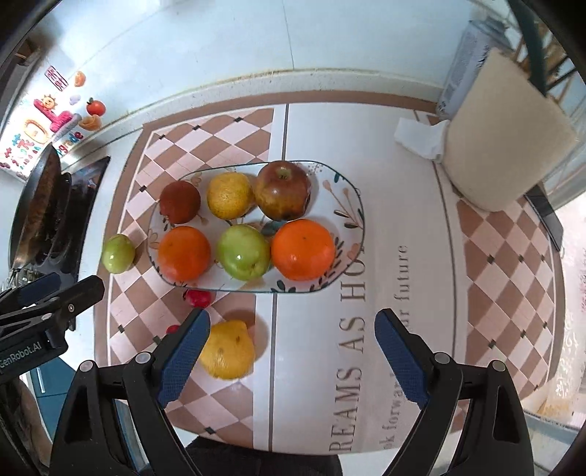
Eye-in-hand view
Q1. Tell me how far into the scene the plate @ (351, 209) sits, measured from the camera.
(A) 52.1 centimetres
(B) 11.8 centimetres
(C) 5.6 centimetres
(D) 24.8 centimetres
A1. (D)

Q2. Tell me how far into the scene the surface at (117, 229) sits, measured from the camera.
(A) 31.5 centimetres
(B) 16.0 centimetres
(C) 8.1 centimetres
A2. (A)

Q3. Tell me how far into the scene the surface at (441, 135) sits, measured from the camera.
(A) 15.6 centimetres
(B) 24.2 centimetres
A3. (B)

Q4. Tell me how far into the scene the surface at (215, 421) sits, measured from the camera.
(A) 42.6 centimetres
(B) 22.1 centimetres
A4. (B)

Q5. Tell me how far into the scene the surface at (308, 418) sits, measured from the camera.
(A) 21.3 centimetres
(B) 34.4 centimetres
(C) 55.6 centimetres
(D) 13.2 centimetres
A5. (A)

